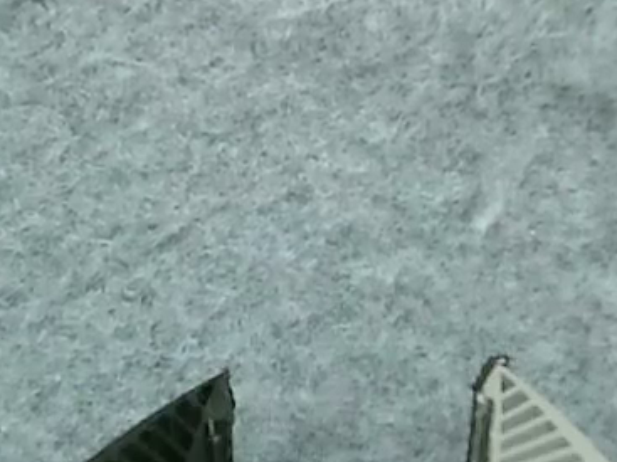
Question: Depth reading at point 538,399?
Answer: 11.4 cm.

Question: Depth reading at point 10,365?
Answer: 13.9 cm.

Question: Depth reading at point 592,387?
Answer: 13.5 cm.

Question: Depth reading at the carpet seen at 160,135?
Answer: 13.5 cm.

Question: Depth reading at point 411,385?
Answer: 13.6 cm.

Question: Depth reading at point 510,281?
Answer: 13.4 cm.

